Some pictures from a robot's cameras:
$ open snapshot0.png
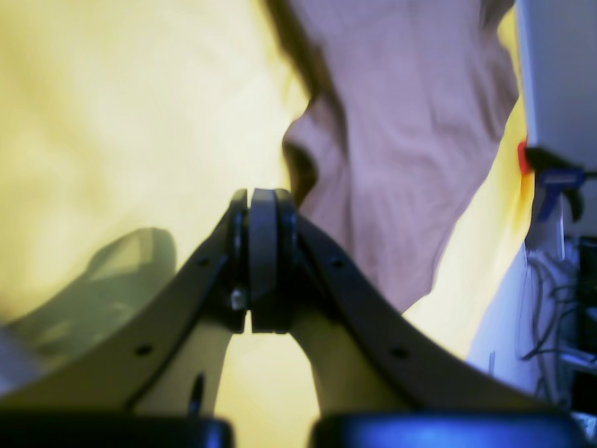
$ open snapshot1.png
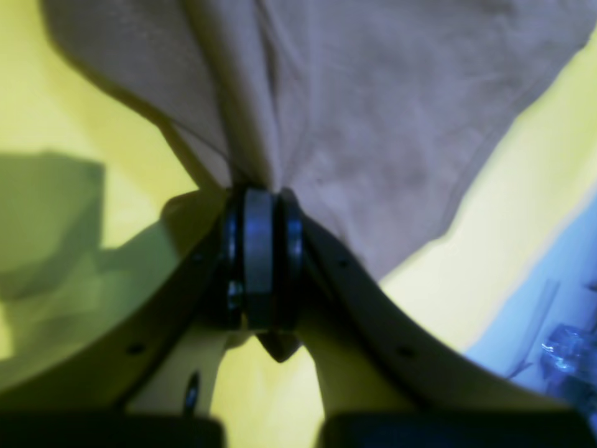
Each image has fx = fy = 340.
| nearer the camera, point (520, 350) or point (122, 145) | Point (122, 145). |
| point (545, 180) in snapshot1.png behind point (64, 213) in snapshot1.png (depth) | 0.229 meters. |
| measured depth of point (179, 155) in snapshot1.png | 0.111 meters. |
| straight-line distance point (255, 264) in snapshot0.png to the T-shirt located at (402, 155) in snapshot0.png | 0.264 meters. |
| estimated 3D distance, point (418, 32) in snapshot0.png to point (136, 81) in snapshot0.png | 0.276 meters. |
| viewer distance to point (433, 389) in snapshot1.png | 0.053 meters. |
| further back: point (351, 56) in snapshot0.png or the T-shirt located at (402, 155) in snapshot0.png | The T-shirt located at (402, 155) in snapshot0.png. |
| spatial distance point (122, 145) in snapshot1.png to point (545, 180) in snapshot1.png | 0.360 meters. |
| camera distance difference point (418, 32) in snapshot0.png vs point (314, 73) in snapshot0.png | 0.091 meters. |
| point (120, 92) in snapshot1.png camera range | 0.095 meters. |
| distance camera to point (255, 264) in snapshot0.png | 0.092 meters. |
